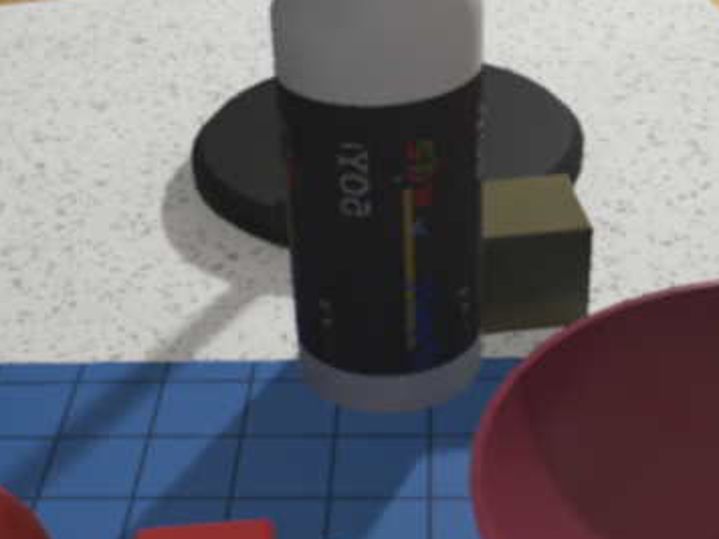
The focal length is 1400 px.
depth from camera for the cube located at (534, 255)
Report lengths in cm. Roughly is fine.
49 centimeters

I want to know how far the point at (324, 21) is from the camera. Report lengths in cm. Roughly is fine.
40 centimeters

How much is the distance from the cube located at (534, 255) to the point at (548, 366) in cm? Roughly is fine.
9 centimeters

Let me know the depth of the point at (548, 366). Report lengths in cm. Roughly is fine.
41 centimeters

Please verify whether the lens is less than 20 centimeters from the point at (186, 493).
no

